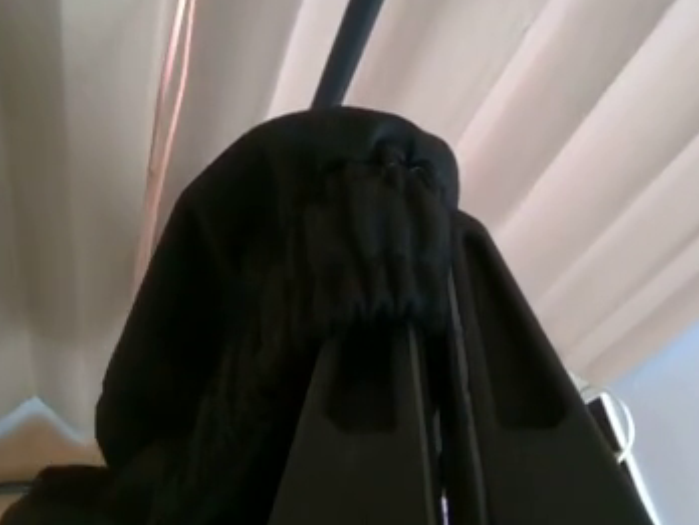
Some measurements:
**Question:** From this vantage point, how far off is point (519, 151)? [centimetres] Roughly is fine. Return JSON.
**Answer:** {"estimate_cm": 80}

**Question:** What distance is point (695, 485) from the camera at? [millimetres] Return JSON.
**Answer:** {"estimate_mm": 1353}

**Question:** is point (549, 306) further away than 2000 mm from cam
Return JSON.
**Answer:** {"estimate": false}

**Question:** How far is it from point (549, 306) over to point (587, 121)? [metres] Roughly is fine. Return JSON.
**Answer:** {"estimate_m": 0.48}

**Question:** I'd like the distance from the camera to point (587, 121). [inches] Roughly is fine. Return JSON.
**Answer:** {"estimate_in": 30}

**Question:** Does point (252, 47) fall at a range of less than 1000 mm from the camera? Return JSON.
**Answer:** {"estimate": true}

